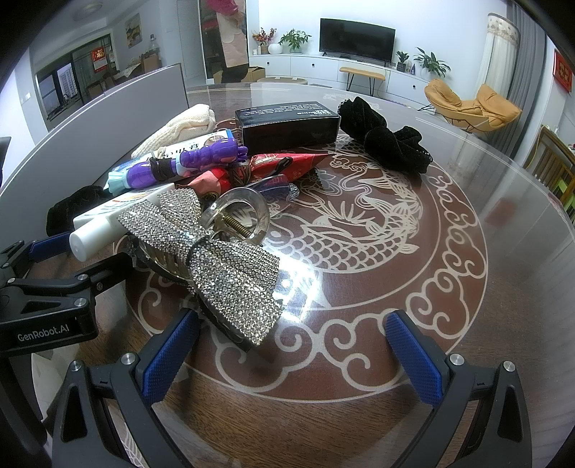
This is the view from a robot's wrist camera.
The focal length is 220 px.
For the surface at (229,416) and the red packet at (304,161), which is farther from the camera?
the red packet at (304,161)

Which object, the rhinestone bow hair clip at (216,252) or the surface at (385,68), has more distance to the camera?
the surface at (385,68)

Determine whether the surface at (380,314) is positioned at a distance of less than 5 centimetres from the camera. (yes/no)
no

